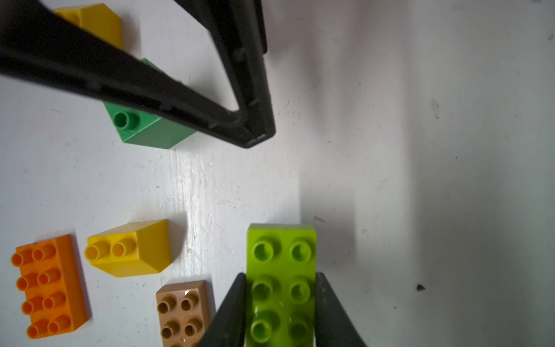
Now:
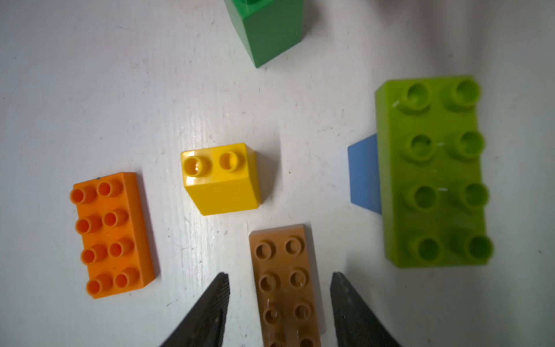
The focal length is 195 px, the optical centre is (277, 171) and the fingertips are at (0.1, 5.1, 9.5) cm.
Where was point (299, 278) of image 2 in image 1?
[191, 329]
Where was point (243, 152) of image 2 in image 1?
[135, 238]
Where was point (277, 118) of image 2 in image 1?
[184, 191]
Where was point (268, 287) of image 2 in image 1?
[169, 335]
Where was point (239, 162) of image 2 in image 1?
[128, 249]
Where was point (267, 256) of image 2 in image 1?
[166, 311]
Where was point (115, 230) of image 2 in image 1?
[49, 286]
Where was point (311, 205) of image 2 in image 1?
[212, 265]
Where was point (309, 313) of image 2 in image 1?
out of view
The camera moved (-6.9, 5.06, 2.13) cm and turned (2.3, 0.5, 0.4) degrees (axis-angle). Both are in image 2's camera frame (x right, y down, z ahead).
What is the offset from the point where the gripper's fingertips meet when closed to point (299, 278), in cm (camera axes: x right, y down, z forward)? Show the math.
Match in image 1: (191, 329)
Lens distortion: small
Corrected for the turn = (191, 329) rotated by (-2.3, -0.5, -0.4) degrees = (187, 344)
Shift in x = 187 - 299 = -112 px
Pixels from centre = 187 - 277 = -90 px
Depth = (focal length · move right - pixels from centre · move ahead) / shift = (195 · (-6.9) - (-90) · 2.13) / (-112) = (-1345.5 - (-191.7)) / (-112) = -1153.8 / (-112) = 10.3 cm
Right of the camera ≈ 1.1 cm
Down from the camera ≈ 5.2 cm
Offset = (right, down, depth) - fingertips = (1.1, 5.2, 10.3) - (0.1, 5.1, 9.5) = (1.0, 0.1, 0.8) cm
If I closed now, would that point be between the fingertips? maybe
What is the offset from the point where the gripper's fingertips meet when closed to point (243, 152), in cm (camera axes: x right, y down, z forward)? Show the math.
Match in image 1: (135, 238)
Lens distortion: small
Corrected for the turn = (135, 238) rotated by (-2.3, -0.5, -0.4) degrees = (131, 248)
Shift in x = 131 - 243 = -112 px
Pixels from centre = 131 - 277 = -146 px
Depth = (focal length · move right - pixels from centre · move ahead) / shift = (195 · (-6.9) - (-146) · 2.13) / (-112) = (-1345.5 - (-310.98)) / (-112) = -1034.52 / (-112) = 9.2 cm
Right of the camera = (x - centre x) · depth / focal length = (243 - 277) · 9.2 / 195 = -1.6 cm
Down from the camera = (y - centre y) · depth / focal length = (152 - 171) · 9.2 / 195 = -0.9 cm
Offset = (right, down, depth) - fingertips = (-1.6, -0.9, 9.2) - (0.1, 5.1, 9.5) = (-1.7, -6.0, -0.3) cm
If I closed now, would that point be between the fingertips? no
